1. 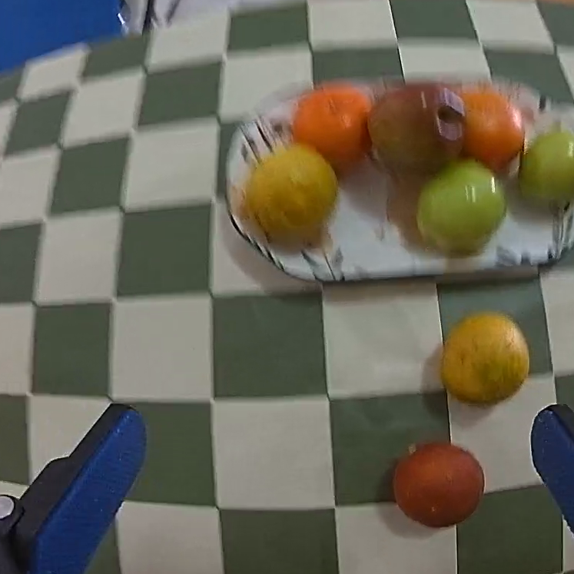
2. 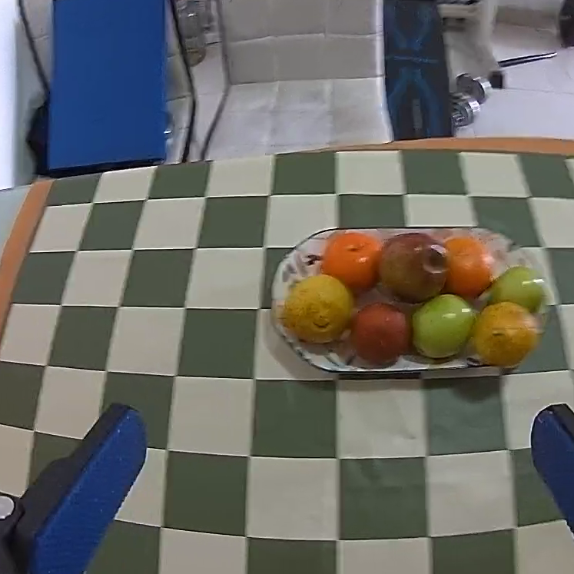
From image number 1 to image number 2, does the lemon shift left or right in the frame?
Left
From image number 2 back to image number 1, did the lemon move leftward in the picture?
No
